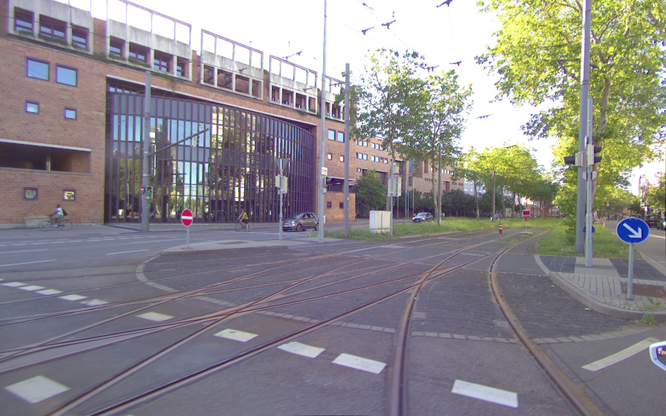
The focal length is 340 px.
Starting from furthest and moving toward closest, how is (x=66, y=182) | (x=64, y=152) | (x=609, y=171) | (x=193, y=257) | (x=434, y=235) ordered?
(x=609, y=171) → (x=64, y=152) → (x=66, y=182) → (x=434, y=235) → (x=193, y=257)

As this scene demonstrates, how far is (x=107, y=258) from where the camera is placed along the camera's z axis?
9370mm

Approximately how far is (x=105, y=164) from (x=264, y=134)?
50.6 feet

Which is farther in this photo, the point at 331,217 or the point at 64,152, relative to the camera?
the point at 331,217

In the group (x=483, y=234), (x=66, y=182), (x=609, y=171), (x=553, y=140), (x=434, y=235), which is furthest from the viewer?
(x=609, y=171)

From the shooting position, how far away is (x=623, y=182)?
2329 inches

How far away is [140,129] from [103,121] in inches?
341

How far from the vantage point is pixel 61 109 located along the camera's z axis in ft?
95.9

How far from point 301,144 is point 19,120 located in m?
27.0

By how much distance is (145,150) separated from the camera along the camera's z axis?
25615 mm

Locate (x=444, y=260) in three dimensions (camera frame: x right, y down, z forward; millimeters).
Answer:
(2962, 1319, 9303)

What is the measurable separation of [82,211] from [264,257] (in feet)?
92.2

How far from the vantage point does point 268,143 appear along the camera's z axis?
127ft

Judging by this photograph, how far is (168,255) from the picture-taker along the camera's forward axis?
1003cm

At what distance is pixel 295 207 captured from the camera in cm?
4313

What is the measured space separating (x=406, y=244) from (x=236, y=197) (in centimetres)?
2603

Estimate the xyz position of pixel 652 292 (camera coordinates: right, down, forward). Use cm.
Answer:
(476, 119, 513)

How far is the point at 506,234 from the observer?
18793mm

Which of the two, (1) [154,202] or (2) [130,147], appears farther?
(1) [154,202]

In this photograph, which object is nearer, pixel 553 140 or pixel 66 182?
pixel 66 182

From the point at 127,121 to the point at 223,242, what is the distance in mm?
25698

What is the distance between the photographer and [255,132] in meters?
37.4

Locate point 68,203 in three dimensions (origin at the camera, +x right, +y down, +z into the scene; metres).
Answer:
(-22.49, -0.58, 28.81)
